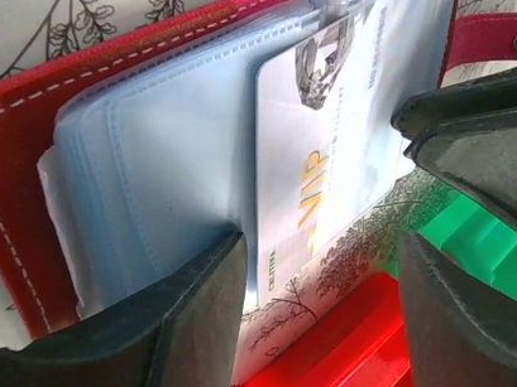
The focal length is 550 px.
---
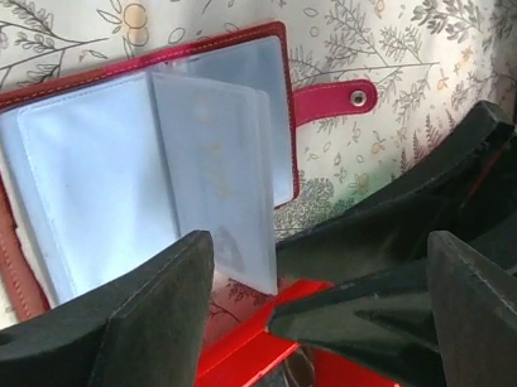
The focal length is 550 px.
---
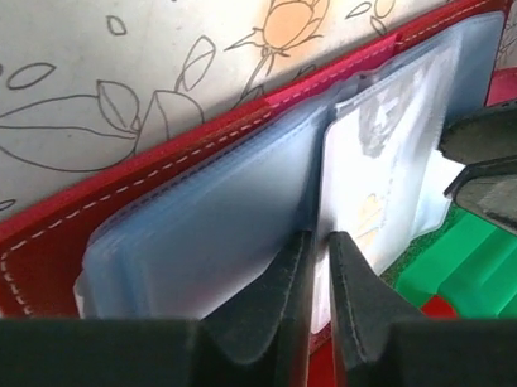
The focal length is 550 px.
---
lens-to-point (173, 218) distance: 10.1 cm
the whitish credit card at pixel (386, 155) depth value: 14.8 cm
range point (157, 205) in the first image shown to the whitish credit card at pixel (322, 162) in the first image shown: 5.7 cm
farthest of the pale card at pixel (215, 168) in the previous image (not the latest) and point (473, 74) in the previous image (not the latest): point (473, 74) in the previous image (not the latest)
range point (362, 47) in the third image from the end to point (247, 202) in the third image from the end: 5.0 cm
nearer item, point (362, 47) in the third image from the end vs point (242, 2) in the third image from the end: point (242, 2) in the third image from the end
